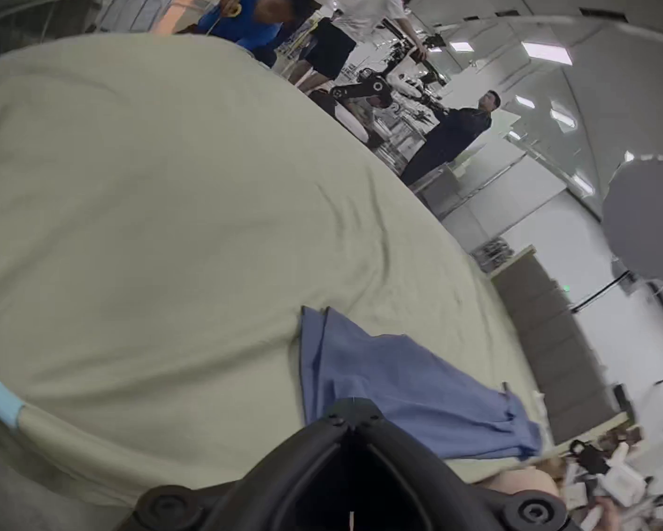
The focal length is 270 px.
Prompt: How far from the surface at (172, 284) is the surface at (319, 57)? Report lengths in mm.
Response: 2588 mm

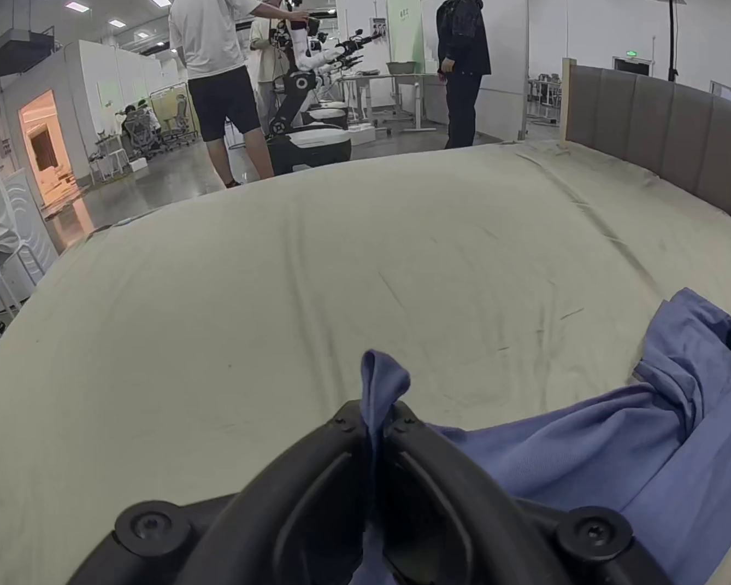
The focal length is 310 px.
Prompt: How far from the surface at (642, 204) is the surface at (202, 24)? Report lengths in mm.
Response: 2385 mm

